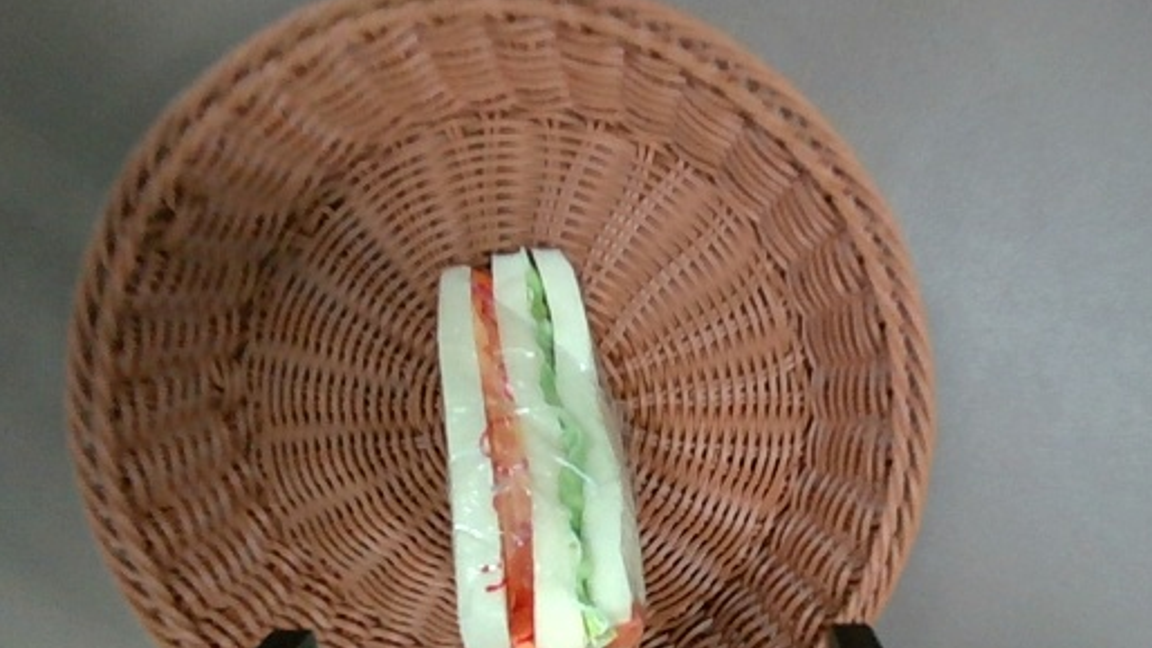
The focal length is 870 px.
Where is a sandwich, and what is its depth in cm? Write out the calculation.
Pixel: (536, 469)
Endpoints: (449, 480), (623, 464)
Size in pixels = √((623 − 449)² + (480 − 464)²) = 175 px
Real size ≈ 5.0 cm
Distance from the camera = focal length × real size / size in pixels = 870 × 5.0 / 175 = 24.9 cm
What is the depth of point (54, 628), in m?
0.363
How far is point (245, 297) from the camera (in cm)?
32.3
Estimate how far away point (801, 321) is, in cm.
33.2
